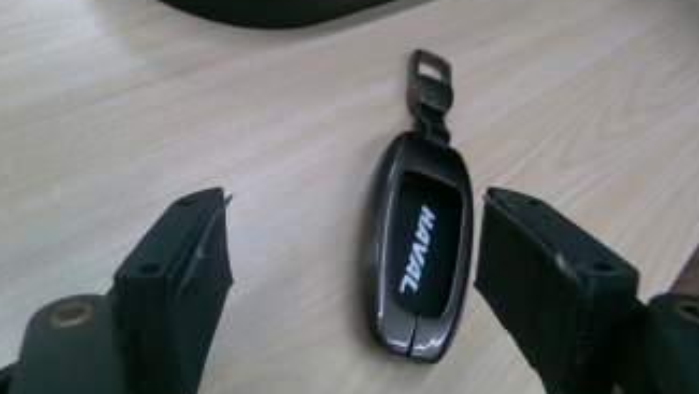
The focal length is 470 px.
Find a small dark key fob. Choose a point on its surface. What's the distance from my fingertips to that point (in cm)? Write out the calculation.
Where the fingertips would meet: at (349, 222), depth ≈ 11.4 cm
Small dark key fob: at (418, 235), depth ≈ 16.3 cm
Forward = object depth − fingertip depth = 16.3 − 11.4 = 4.9 cm
Right of the fingertips ≈ 2.8 cm
Down from the fingertips ≈ 0.8 cm
Total distance = √(forward² + right² + down²) = √(4.9² + 2.8² + 0.8²) = 5.7 cm
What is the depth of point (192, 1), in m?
0.20
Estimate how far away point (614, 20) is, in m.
0.33
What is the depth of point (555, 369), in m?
0.07
